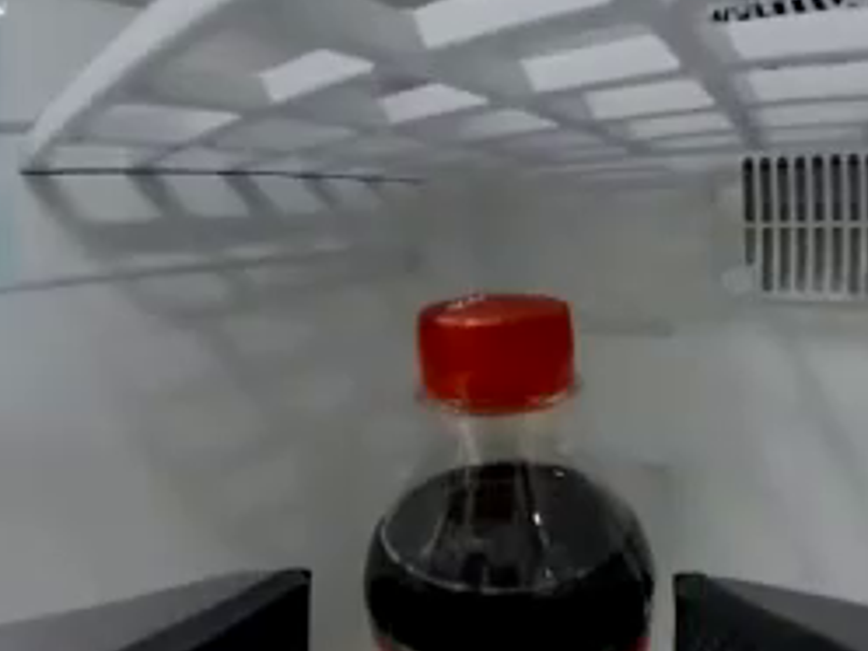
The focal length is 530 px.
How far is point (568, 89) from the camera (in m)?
0.090
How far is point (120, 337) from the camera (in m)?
0.131
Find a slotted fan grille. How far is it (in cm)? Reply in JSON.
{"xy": [838, 222], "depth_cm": 16.5}
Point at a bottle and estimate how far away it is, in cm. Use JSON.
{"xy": [509, 579], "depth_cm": 8.8}
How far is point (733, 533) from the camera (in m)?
0.199
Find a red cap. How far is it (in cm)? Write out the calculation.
Location: (495, 355)
Opposite edges: (421, 353), (572, 353)
Span in pixels = 572 − 421 = 151 px
Actual span ≈ 2.7 cm
Distance from the camera = focal length × actual span / span in pixels = 530 × 2.7 / 151 = 9.5 cm
